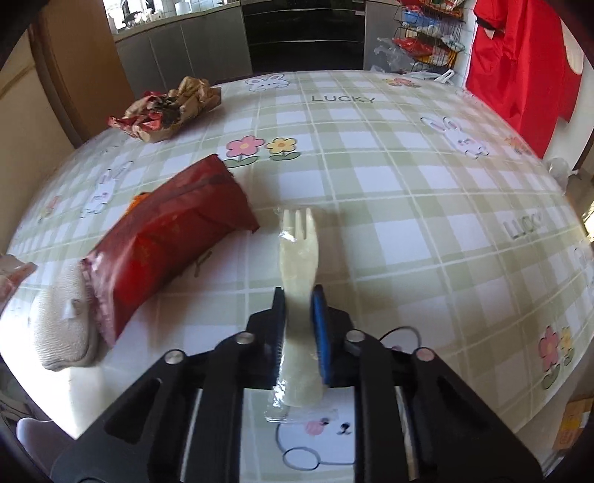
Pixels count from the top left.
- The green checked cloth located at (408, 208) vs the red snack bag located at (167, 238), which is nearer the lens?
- The red snack bag
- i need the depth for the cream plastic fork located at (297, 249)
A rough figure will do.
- 13 cm
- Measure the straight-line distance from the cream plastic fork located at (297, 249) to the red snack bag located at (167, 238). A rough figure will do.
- 8 cm
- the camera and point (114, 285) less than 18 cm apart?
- Yes
